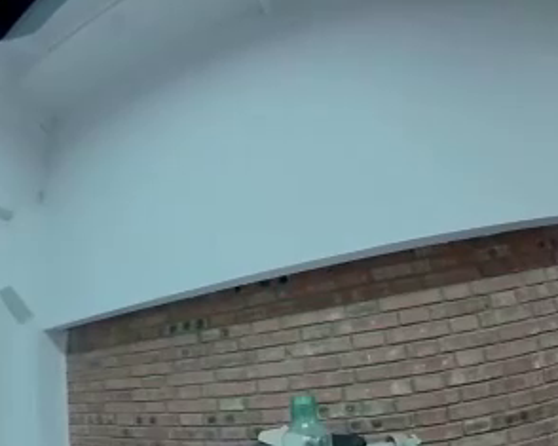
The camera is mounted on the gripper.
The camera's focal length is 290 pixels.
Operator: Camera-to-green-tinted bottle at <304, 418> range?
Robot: 2.1 ft
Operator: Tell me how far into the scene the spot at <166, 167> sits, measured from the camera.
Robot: 4.6 ft
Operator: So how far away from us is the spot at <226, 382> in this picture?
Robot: 3.3 ft
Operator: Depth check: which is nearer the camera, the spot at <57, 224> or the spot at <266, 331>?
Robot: the spot at <266, 331>
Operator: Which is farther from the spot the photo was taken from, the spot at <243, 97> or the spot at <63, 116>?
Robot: the spot at <63, 116>
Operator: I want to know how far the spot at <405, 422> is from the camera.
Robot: 2.9 ft
